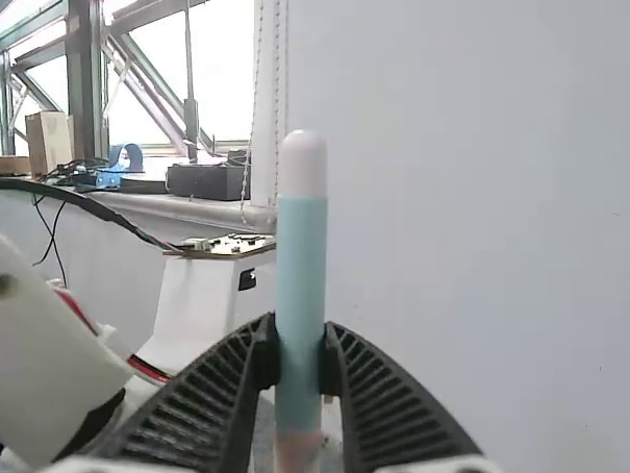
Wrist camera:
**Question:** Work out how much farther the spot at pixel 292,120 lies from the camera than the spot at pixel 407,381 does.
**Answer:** about 50.7 cm

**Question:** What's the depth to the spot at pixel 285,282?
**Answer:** about 12.5 cm

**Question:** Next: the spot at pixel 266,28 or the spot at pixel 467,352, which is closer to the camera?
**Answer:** the spot at pixel 467,352

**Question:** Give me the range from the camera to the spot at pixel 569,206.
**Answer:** about 38.0 cm

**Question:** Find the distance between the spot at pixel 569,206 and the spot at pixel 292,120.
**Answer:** about 35.2 cm

